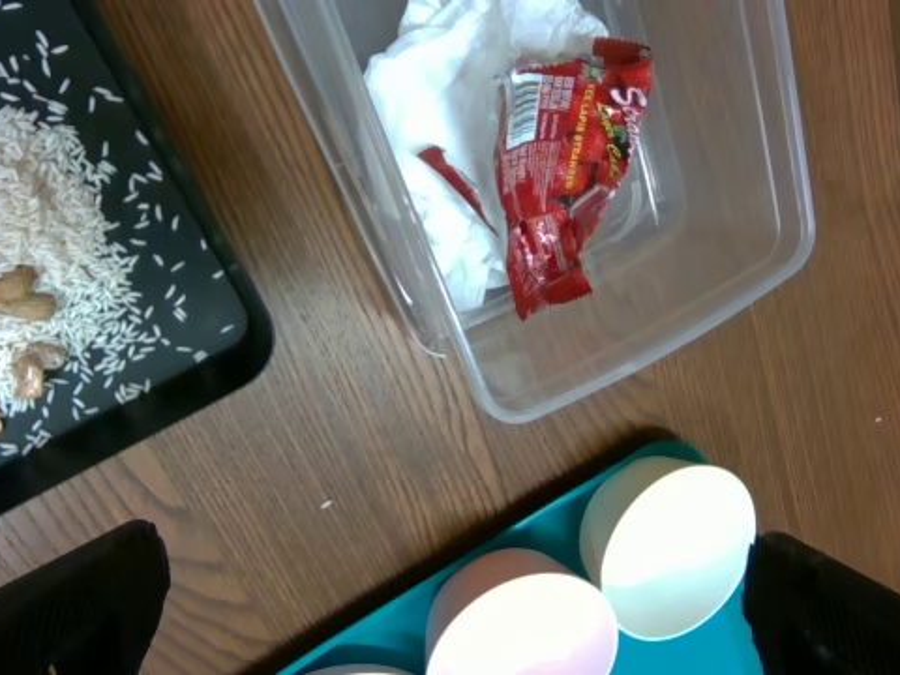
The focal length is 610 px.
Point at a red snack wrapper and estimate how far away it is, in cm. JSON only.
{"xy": [578, 100], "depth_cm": 27.0}
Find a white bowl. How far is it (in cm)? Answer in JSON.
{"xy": [670, 514], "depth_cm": 37.0}
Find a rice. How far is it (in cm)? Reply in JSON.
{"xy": [32, 224], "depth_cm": 25.5}
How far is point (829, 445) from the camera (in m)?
0.48
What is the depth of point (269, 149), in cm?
29.1
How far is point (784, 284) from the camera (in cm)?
42.9
